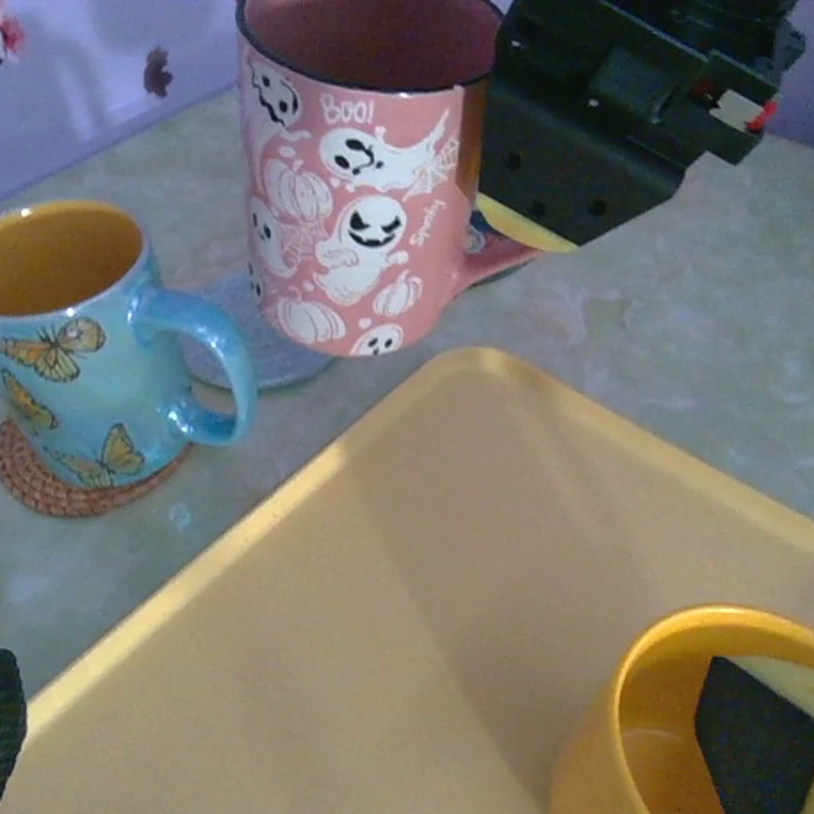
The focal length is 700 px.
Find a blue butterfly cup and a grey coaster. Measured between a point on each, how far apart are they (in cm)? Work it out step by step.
Blue butterfly cup: pixel (66, 312), depth ≈ 26.6 cm
Grey coaster: pixel (284, 364), depth ≈ 40.6 cm
Difference across the image ≈ 7.0 cm
Depth difference = 40.6 − 26.6 = 14.0 cm
Distance = √(difference across the image² + depth difference²) = √(7.0² + 14.0²) = 15.7 cm
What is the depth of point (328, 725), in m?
0.278
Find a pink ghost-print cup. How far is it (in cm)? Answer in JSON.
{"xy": [358, 89], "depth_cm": 19.0}
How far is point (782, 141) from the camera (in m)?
0.560
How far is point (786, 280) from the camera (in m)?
0.448
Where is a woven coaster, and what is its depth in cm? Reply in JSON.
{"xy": [22, 472], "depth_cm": 36.2}
